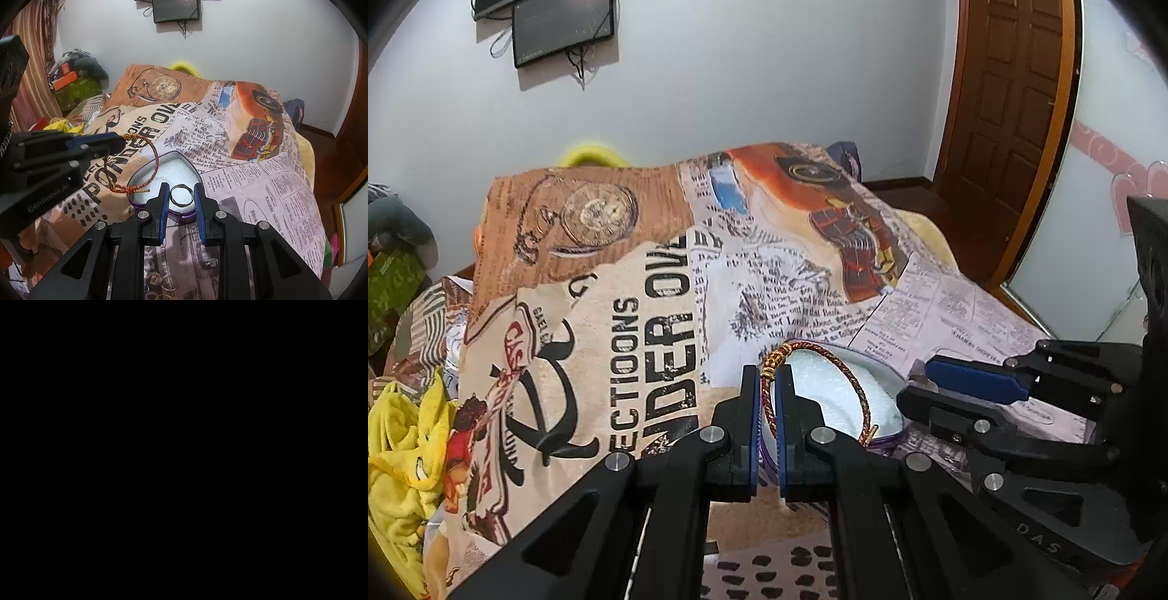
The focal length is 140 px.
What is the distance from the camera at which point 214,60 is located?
3.409 ft

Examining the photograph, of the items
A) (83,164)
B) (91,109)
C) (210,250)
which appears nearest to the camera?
(83,164)

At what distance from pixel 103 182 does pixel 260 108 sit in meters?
0.523

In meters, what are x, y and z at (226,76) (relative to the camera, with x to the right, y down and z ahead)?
(0.428, -0.696, 1.120)

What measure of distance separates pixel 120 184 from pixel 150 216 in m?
0.158

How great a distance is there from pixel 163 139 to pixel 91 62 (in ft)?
5.093

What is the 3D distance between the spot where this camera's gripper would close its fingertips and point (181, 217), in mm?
46

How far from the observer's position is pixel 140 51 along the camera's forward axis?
1100mm

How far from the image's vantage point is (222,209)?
17.1 cm

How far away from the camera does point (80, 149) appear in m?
0.098

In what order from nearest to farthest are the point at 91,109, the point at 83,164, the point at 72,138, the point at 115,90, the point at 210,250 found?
the point at 83,164, the point at 72,138, the point at 210,250, the point at 115,90, the point at 91,109

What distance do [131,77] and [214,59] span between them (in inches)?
34.08

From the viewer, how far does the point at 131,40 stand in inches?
39.93

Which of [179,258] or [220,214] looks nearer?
[220,214]

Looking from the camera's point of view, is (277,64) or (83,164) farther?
(277,64)

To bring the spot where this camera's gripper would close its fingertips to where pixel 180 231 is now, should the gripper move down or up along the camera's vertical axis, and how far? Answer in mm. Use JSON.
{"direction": "down", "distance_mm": 60}

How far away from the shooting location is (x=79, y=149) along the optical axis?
0.318 ft

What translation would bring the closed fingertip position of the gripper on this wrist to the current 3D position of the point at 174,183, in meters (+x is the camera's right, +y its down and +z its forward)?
(-0.008, 0.004, 0.057)

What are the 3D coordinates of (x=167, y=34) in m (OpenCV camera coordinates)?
(-0.107, -1.054, 0.939)

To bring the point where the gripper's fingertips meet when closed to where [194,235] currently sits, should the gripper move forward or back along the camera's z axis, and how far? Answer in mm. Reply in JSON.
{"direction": "forward", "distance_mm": 22}

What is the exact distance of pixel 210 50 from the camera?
97.7cm

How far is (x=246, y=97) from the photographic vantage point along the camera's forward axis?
47.7 cm

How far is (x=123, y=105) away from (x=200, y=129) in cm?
32.6

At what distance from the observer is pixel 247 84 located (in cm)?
54.8

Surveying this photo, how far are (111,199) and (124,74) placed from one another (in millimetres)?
596

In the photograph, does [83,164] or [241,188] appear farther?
[241,188]

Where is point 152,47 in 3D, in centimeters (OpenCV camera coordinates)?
(-25.7, -98.5, 105.9)
